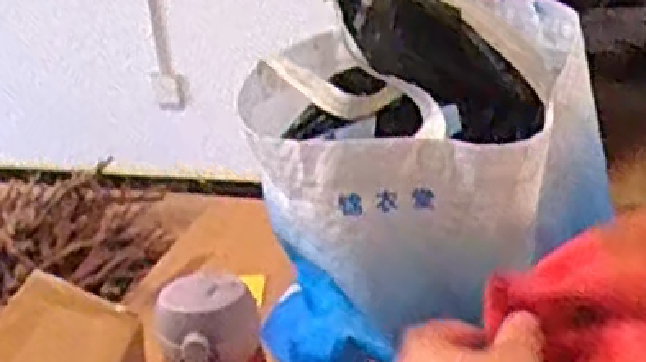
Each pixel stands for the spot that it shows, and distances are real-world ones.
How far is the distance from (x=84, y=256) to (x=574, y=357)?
212.2cm

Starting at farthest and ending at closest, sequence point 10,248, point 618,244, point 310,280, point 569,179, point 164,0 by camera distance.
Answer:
point 164,0, point 10,248, point 310,280, point 569,179, point 618,244

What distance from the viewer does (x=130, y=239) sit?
255.8 cm

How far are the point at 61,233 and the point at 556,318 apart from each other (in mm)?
2098

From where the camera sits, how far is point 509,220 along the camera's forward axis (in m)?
0.651

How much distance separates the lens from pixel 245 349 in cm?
60.0

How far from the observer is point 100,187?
2527mm

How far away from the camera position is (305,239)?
0.745m

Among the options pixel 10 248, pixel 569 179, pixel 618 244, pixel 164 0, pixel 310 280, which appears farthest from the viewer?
pixel 164 0

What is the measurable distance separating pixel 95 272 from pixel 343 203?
1904 millimetres

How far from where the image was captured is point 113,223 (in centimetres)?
253.6

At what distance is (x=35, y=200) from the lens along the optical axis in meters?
2.450

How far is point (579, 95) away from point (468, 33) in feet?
0.381

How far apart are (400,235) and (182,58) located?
226.9cm

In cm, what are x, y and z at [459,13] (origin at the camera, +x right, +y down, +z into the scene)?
(9.2, -11.2, 65.4)

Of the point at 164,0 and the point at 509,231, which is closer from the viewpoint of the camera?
the point at 509,231

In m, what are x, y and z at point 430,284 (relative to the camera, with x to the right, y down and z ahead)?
(0.076, 0.073, 0.693)

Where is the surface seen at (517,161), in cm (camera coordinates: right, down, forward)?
(12.6, -1.3, 63.3)

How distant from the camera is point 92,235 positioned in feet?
8.176

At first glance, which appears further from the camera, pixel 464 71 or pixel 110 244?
pixel 110 244

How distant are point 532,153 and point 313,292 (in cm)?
25.9

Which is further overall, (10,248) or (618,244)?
(10,248)

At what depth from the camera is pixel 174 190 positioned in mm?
2649
